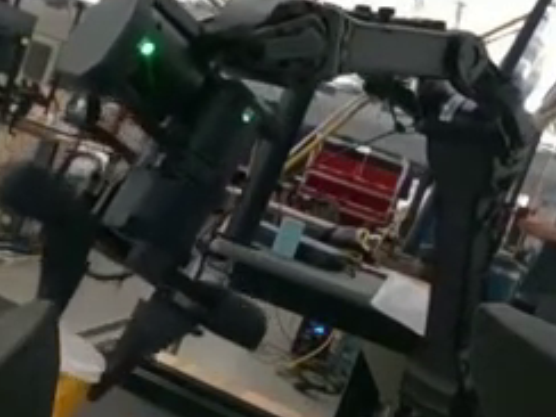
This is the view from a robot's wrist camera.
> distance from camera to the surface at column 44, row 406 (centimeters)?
The surface at column 44, row 406 sits about 9.5 centimeters away.
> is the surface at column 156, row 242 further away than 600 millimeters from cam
no
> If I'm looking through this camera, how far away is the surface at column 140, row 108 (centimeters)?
The depth is 40.4 centimeters.
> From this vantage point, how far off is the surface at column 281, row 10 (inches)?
It's 17.6 inches away.
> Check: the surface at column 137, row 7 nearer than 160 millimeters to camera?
no
